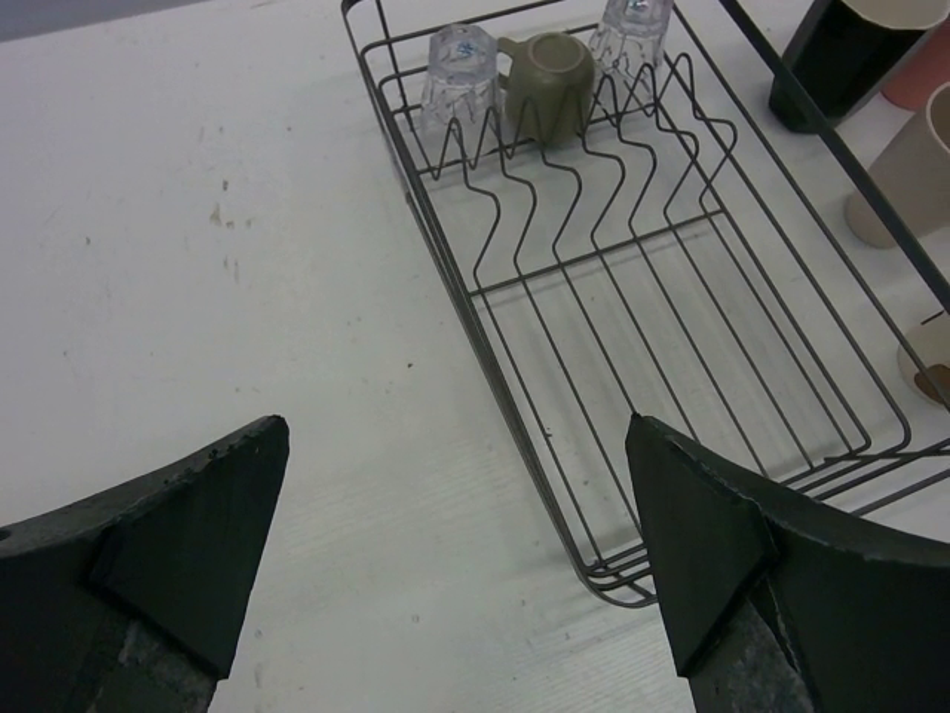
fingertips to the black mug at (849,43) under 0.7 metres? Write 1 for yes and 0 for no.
1

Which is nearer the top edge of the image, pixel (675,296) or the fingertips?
pixel (675,296)

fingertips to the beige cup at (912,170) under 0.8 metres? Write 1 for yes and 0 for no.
1

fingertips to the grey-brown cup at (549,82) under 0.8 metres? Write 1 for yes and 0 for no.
1

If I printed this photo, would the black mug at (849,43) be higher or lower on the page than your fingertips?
higher

